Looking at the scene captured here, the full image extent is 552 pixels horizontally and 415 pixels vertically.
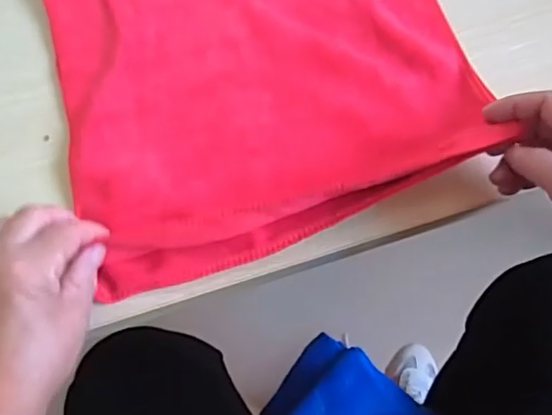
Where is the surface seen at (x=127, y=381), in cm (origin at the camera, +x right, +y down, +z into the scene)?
(-13.5, 15.8, 55.6)

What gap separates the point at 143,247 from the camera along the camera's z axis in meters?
0.404

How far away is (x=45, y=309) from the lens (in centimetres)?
33.1

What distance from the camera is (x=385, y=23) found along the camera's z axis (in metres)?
0.471

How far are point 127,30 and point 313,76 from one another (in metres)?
0.159

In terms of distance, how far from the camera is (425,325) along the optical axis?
1.142 metres

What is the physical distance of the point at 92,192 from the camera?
429 mm

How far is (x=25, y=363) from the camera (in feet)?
1.053

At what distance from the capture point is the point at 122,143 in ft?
1.449

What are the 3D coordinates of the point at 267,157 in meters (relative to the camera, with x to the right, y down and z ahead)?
(-0.006, -0.037, 0.428)

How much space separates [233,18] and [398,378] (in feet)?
2.057

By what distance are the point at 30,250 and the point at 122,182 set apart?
0.099m

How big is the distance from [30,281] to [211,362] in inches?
11.61

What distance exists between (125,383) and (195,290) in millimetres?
202

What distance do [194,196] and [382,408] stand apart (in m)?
0.299

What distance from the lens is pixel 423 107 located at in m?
0.429

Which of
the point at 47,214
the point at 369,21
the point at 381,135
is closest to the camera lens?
the point at 47,214

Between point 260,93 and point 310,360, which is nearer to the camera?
point 260,93

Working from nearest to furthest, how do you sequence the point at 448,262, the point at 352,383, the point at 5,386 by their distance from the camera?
the point at 5,386 → the point at 352,383 → the point at 448,262

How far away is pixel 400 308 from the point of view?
3.832ft

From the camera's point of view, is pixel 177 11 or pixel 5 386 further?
pixel 177 11

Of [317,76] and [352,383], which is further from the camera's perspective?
[352,383]

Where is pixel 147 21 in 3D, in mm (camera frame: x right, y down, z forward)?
(-107, -155, 486)
